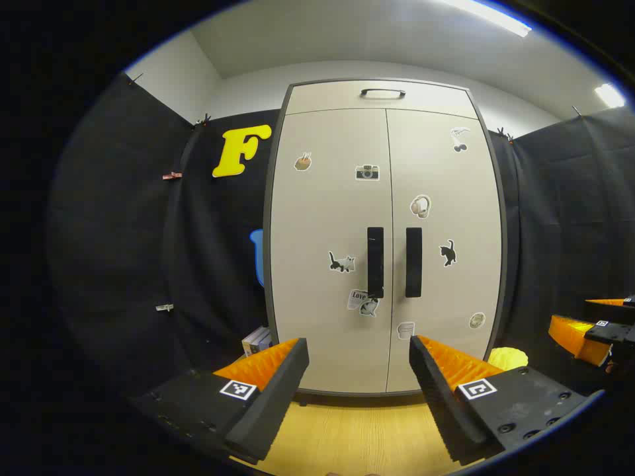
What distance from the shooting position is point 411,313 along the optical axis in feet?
1.243

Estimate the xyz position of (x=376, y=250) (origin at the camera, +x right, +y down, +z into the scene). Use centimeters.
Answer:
(10.3, 2.6, 36.6)

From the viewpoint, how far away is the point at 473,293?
34.5 centimetres

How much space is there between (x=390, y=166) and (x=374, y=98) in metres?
0.231

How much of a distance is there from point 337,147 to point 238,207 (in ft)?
1.958

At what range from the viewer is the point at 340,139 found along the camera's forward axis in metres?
0.424

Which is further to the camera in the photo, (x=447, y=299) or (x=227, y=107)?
(x=227, y=107)

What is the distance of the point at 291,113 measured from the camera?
455mm

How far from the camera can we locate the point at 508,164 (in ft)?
2.362

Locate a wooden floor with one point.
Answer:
[359, 429]

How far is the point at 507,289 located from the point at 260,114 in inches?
63.70

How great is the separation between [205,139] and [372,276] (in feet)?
3.611

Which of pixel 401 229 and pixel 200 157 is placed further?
pixel 200 157

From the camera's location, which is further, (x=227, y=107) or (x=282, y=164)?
(x=227, y=107)

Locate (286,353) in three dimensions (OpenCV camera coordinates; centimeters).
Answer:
(-2.5, 8.5, 12.2)

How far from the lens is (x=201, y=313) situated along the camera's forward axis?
2.758 ft

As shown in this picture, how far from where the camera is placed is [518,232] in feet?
2.327

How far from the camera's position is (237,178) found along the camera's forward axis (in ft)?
2.900
